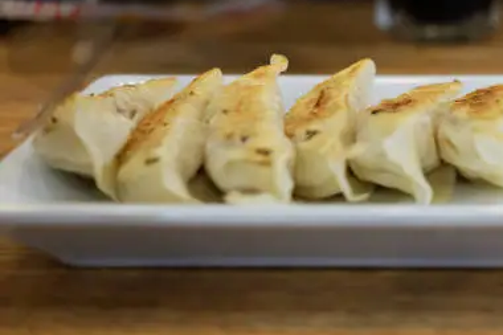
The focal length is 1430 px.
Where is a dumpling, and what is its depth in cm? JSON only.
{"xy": [250, 138], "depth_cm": 49.0}
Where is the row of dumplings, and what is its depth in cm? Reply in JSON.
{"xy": [287, 143], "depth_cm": 49.4}
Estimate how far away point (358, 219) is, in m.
0.47
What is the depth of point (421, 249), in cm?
48.6
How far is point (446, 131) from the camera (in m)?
0.51
